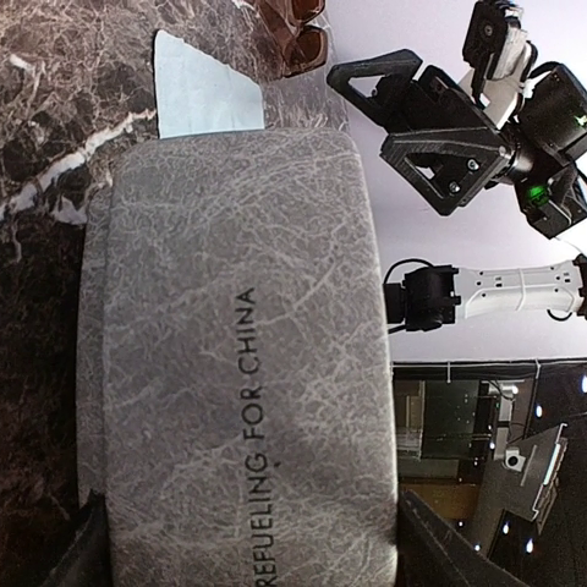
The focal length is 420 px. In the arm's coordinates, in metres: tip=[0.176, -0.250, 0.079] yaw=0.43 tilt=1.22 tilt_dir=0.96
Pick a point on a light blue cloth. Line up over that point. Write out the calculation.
Light blue cloth: at (207, 86)
Spot straight below the gripper: (255, 517)
Error right in the image ≈ 0.095 m, ignoring height (the point only appears left of the landing spot because of the viewpoint)
Error up in the image ≈ 0.184 m
Image right, in the arm's axes = (cos(yaw), sin(yaw)) = (cos(0.43), sin(0.43)) = (0.909, 0.417)
Image up, in the arm's axes = (-sin(yaw), cos(yaw)) = (-0.417, 0.909)
Move = error right × image right + error up × image up = 0.095 × (0.909, 0.417) + 0.184 × (-0.417, 0.909) = (0.010, 0.207) m
New position = tip + move = (0.176, -0.250) + (0.010, 0.207) = (0.186, -0.043) m
Distance to move = √(0.010² + 0.207²) = 0.207 m
Already lined up (within 0.02 m)? 0.207 ≥ 0.02, so no
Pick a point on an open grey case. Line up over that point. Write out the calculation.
Open grey case: at (243, 366)
Spot straight below the gripper: (255, 517)
Error right in the image ≈ -0.007 m
Error up in the image ≈ 0.038 m
Image right, in the arm's axes = (cos(yaw), sin(yaw)) = (cos(0.43), sin(0.43)) = (0.909, 0.417)
Image up, in the arm's axes = (-sin(yaw), cos(yaw)) = (-0.417, 0.909)
Move = error right × image right + error up × image up = -0.007 × (0.909, 0.417) + 0.038 × (-0.417, 0.909) = (-0.022, 0.032) m
New position = tip + move = (0.176, -0.250) + (-0.022, 0.032) = (0.154, -0.218) m
Distance to move = √((-0.022)² + 0.032²) = 0.039 m
Already lined up (within 0.02 m)? 0.039 ≥ 0.02, so no
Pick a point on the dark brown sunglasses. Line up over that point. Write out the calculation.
Dark brown sunglasses: at (302, 34)
Spot straight below the gripper: (255, 517)
Error right in the image ≈ 0.238 m
Error up in the image ≈ 0.325 m
Image right, in the arm's axes = (cos(yaw), sin(yaw)) = (cos(0.43), sin(0.43)) = (0.909, 0.417)
Image up, in the arm's axes = (-sin(yaw), cos(yaw)) = (-0.417, 0.909)
Move = error right × image right + error up × image up = 0.238 × (0.909, 0.417) + 0.325 × (-0.417, 0.909) = (0.081, 0.395) m
New position = tip + move = (0.176, -0.250) + (0.081, 0.395) = (0.257, 0.145) m
Distance to move = √(0.081² + 0.395²) = 0.403 m
Already lined up (within 0.02 m)? 0.403 ≥ 0.02, so no
